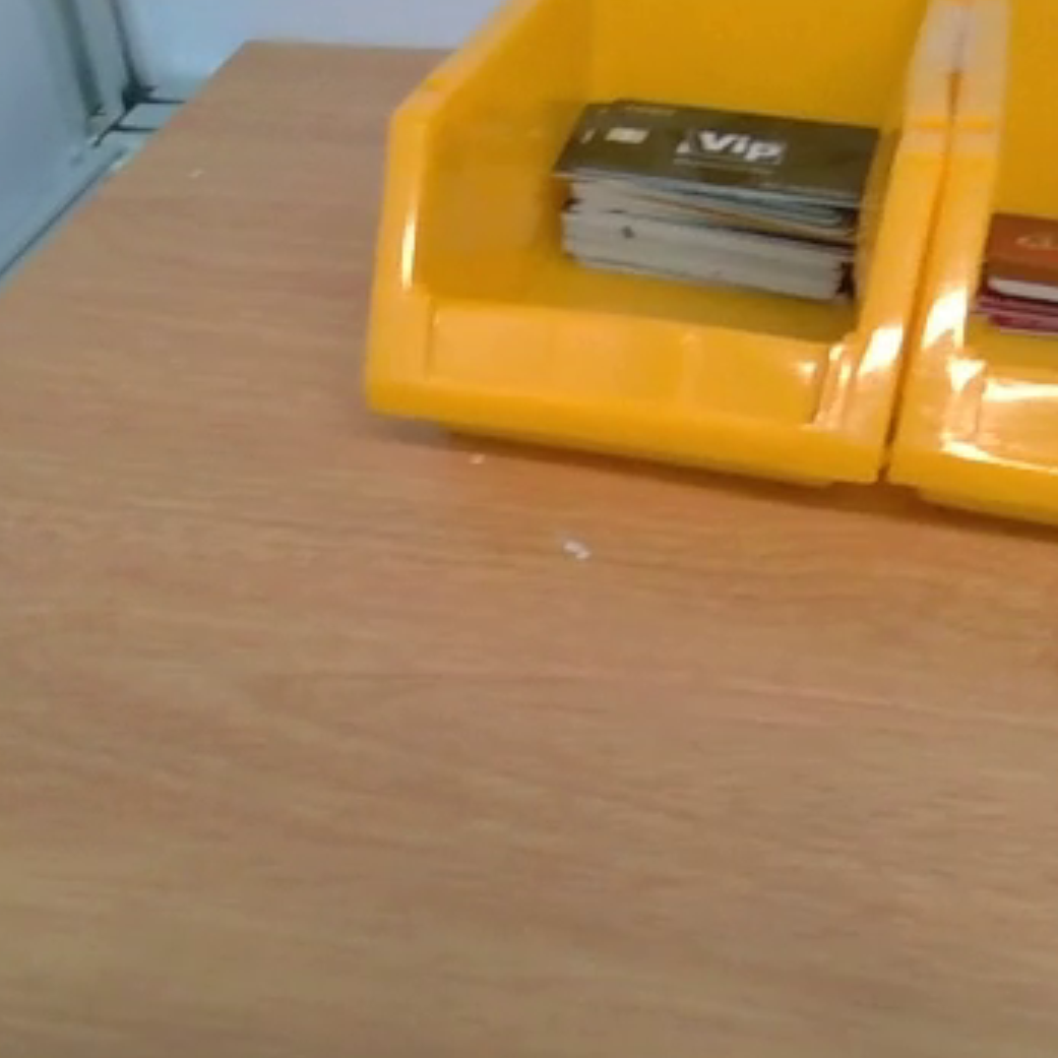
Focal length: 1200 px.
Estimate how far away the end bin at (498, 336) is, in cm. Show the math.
Actual size: about 12.0 cm
Opposite edges: (390, 167), (929, 228)
Apparent size = sqrt((929 - 390)^2 + (228 - 167)^2) = 542 px
Depth = focal length * actual size / apparent size = 1200 * 12.0 / 542 = 26.6 cm
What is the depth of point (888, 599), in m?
0.27
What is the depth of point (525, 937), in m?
0.21
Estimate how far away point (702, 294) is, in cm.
35.6
